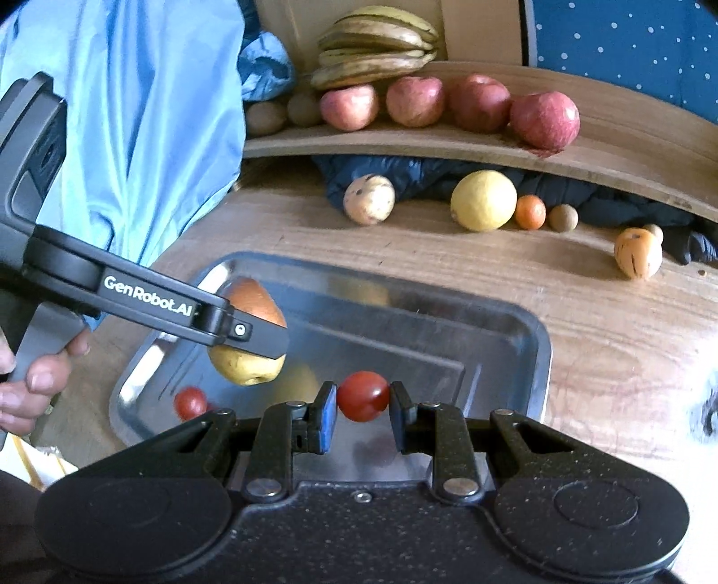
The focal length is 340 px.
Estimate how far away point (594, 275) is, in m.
0.24
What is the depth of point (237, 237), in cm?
36.2
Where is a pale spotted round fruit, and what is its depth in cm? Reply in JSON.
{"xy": [368, 198], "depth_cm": 30.0}
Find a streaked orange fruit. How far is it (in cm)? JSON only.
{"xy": [638, 253], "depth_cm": 20.2}
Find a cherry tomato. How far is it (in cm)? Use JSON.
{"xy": [362, 395], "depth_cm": 13.7}
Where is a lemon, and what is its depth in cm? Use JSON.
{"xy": [483, 200], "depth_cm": 26.1}
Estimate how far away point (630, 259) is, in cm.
21.0
